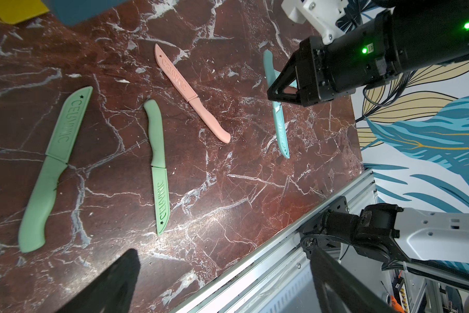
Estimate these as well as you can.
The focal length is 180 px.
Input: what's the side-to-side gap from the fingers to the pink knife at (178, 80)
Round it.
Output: Left 7 centimeters.
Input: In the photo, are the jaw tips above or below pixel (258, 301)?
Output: Above.
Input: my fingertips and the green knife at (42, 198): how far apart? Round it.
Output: Approximately 20 centimeters.
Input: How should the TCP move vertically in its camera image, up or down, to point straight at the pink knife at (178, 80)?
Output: Up.
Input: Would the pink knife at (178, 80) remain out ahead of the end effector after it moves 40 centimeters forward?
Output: No.
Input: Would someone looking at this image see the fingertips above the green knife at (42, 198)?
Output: No.
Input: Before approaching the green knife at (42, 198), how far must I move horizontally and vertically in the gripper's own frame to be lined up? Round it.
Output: Left 18 centimeters / down 3 centimeters.
